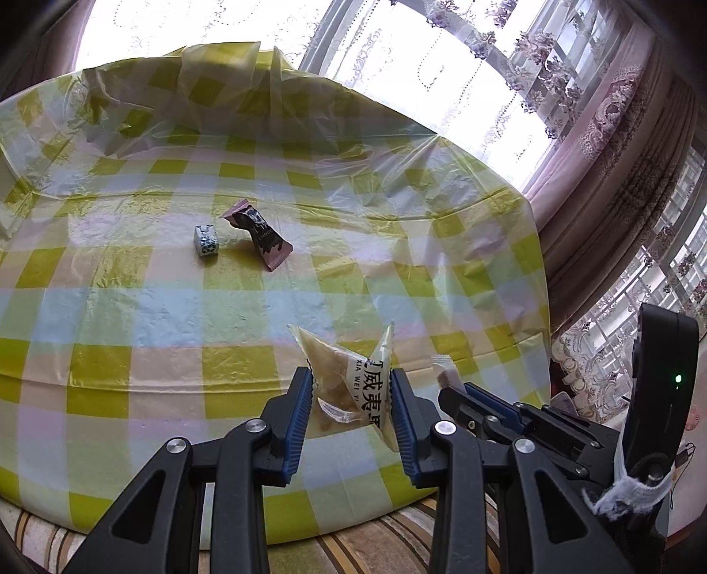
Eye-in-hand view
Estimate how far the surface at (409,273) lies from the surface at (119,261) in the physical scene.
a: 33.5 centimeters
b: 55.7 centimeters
a

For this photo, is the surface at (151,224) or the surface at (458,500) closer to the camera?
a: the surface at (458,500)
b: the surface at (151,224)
a

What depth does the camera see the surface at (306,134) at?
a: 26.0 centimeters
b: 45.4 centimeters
b

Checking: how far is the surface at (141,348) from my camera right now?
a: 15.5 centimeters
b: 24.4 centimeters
a

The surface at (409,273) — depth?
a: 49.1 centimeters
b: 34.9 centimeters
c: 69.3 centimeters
b

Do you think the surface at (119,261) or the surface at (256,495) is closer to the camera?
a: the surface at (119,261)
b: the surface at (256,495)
b

